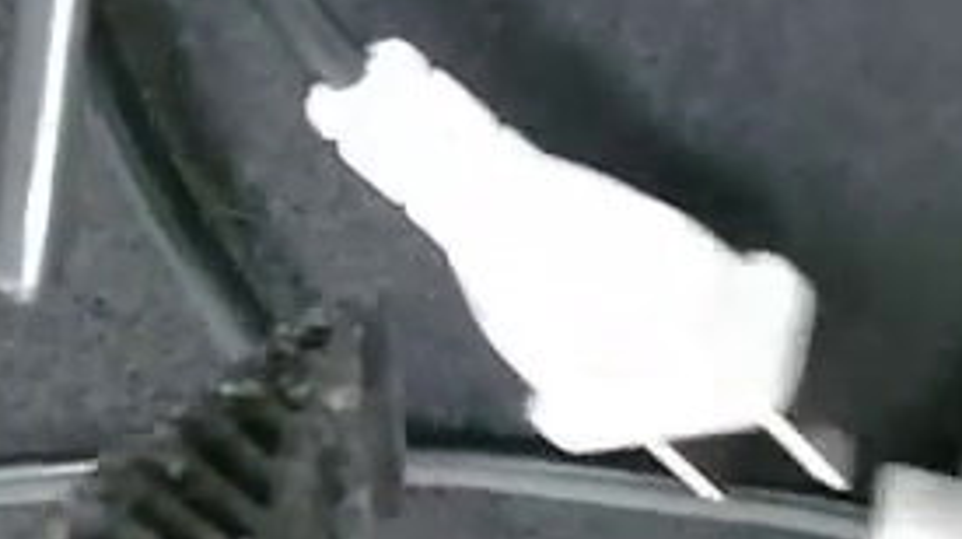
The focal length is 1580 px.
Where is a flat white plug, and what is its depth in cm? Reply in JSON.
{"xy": [564, 264], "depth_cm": 12.5}
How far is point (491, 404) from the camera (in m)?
0.144
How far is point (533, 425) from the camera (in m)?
0.145
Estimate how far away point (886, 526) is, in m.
0.134
